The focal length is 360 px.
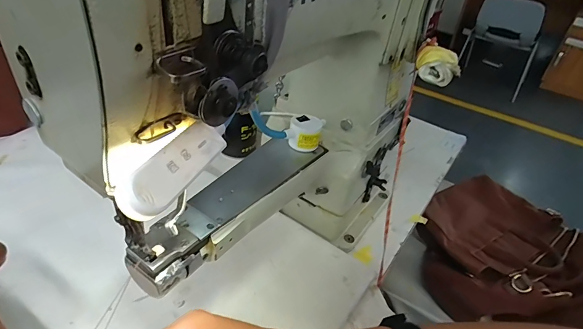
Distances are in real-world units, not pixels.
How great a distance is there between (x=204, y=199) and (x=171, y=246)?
0.06 metres

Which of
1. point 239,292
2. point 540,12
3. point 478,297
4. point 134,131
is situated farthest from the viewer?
point 540,12

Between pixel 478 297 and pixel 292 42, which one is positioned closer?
pixel 292 42

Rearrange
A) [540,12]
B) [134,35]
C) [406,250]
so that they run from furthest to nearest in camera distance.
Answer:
[540,12] > [406,250] > [134,35]

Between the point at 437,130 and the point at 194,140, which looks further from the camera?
the point at 437,130

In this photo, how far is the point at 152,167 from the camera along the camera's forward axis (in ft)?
0.58

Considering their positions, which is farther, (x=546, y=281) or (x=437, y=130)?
(x=437, y=130)

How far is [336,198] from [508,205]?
0.56m

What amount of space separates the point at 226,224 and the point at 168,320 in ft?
0.47

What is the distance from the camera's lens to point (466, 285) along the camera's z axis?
636mm

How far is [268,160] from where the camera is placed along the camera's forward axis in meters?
0.41

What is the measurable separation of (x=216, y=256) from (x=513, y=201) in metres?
0.78

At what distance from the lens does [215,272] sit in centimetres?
43.3

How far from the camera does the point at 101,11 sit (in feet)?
0.45

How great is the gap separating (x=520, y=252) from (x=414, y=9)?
0.56m

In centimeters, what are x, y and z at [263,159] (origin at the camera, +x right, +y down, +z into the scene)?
(-3.1, -0.5, 40.4)

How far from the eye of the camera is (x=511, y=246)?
719mm

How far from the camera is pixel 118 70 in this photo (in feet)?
0.51

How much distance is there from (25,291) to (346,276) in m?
0.36

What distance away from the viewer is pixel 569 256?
71.7cm

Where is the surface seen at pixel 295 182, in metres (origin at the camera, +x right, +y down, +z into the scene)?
(0.004, 0.019, 0.384)

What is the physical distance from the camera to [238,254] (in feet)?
1.49

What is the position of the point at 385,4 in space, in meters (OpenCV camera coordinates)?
(0.087, -0.148, 0.333)
